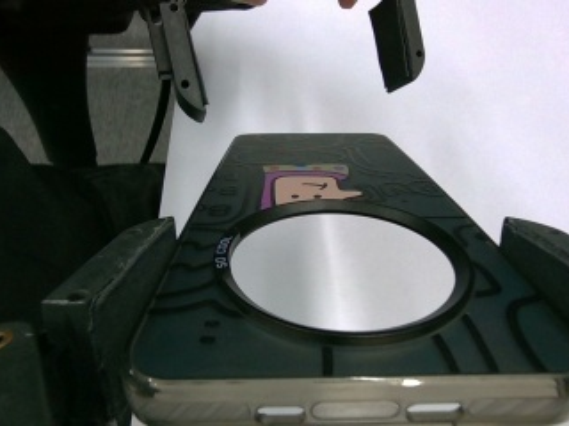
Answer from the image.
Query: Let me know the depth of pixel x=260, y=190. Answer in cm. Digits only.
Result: 13.1
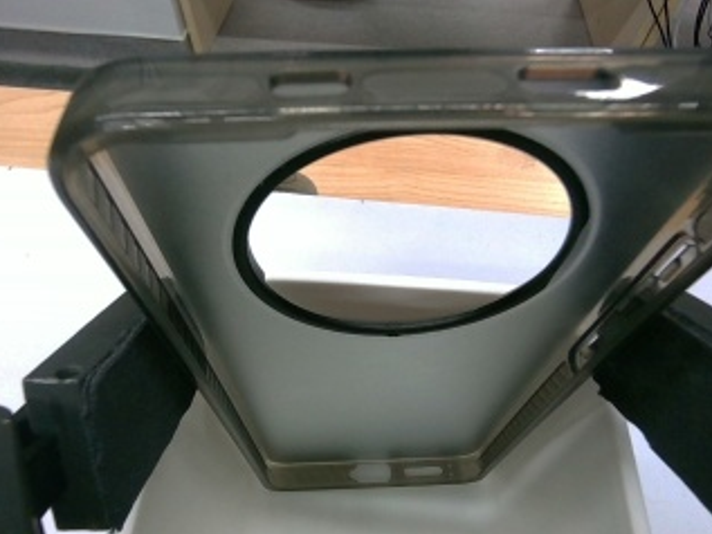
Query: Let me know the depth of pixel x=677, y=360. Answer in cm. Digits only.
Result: 7.6
